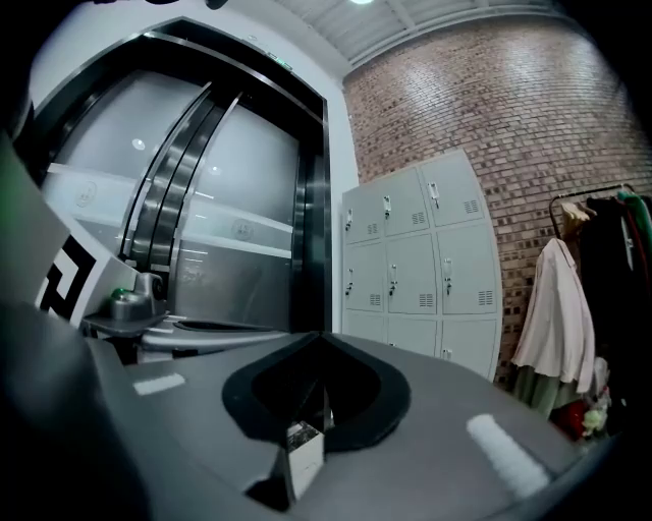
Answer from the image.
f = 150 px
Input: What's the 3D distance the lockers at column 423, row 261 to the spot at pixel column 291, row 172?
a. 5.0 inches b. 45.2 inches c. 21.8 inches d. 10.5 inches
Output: b.
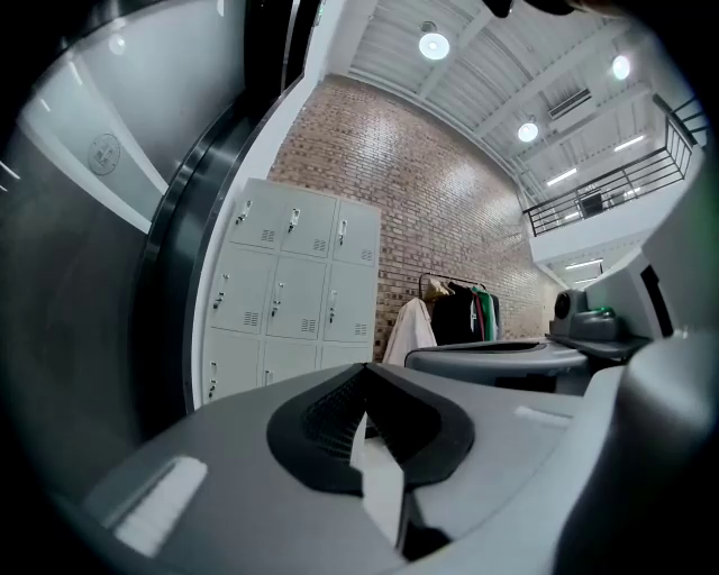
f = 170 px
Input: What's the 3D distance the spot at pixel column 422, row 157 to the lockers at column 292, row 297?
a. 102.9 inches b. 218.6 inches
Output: a.
